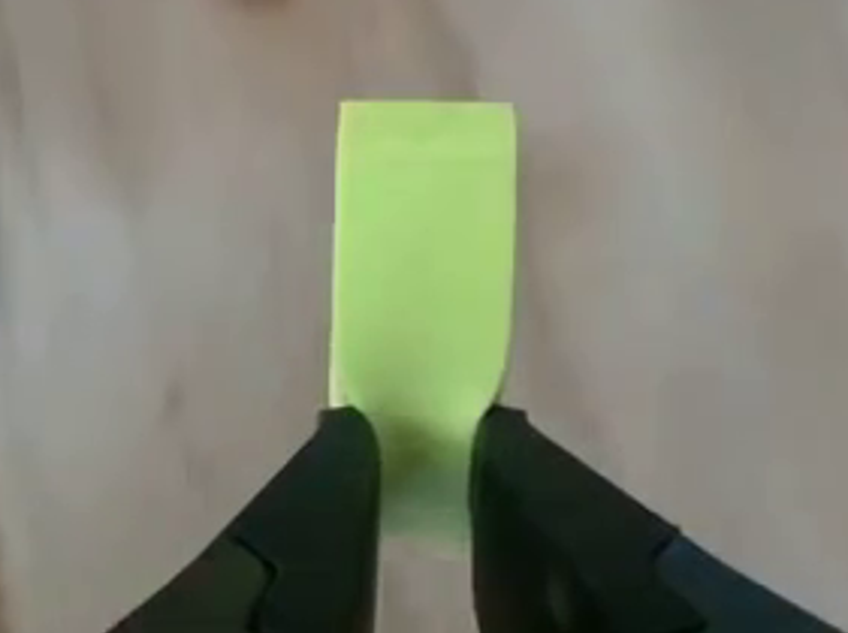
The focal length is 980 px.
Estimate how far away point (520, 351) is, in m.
0.168
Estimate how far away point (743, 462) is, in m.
0.172
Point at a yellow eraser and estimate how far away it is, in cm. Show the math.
Location: (424, 269)
Endpoints: (414, 496), (430, 102)
Size in pixels = √((430 - 414)² + (496 - 102)²) = 394 px
Actual size ≈ 4.2 cm
Depth = focal length × actual size / size in pixels = 980 × 4.2 / 394 = 10.4 cm
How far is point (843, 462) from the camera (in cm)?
17.6
